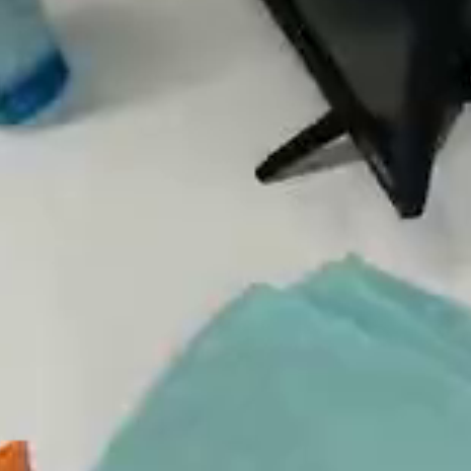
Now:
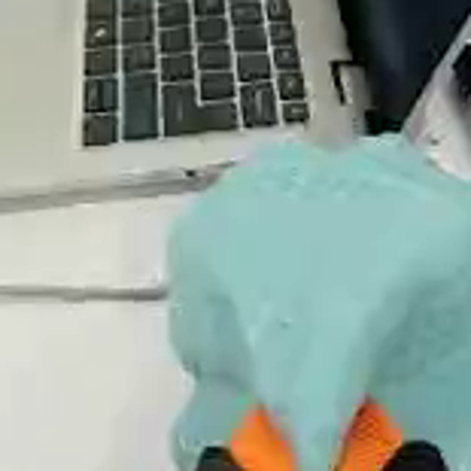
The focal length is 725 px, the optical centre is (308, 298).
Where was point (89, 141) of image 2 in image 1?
out of view
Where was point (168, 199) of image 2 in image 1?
out of view
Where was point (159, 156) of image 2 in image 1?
out of view
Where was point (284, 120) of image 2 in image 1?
out of view
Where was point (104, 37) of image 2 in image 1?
out of view
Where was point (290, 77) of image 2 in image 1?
out of view
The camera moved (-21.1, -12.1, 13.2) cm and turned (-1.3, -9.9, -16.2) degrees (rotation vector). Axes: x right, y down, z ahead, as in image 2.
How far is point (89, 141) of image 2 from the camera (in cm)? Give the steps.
Match in image 1: out of view, so can't triangulate
Estimated depth ≈ 32.2 cm
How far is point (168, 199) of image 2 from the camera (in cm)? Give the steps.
Match in image 1: out of view, so can't triangulate
Estimated depth ≈ 32.1 cm
